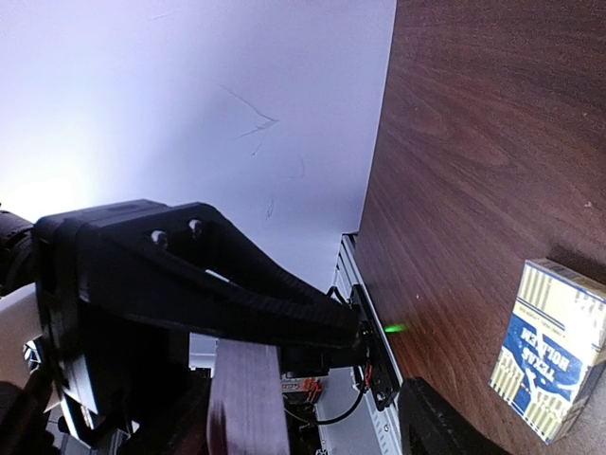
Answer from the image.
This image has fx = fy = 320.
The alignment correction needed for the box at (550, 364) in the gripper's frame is 12.9cm to the right and 3.3cm down.
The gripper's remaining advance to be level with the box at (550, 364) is 2.5cm.
